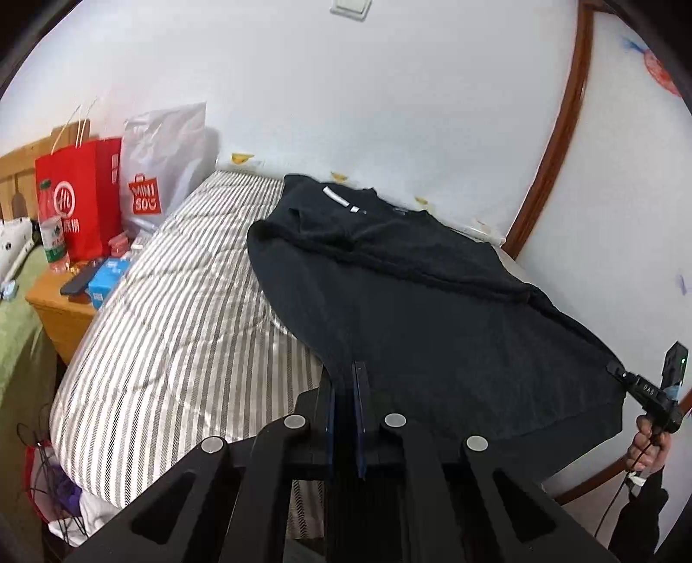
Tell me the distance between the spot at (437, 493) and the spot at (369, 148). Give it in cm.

They're about 69.6 centimetres apart.

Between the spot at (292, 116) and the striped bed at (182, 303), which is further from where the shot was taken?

The spot at (292, 116), by depth.

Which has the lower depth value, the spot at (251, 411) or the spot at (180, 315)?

The spot at (251, 411) is closer.

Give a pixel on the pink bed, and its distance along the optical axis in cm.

I can't tell, because I don't see any pink bed.

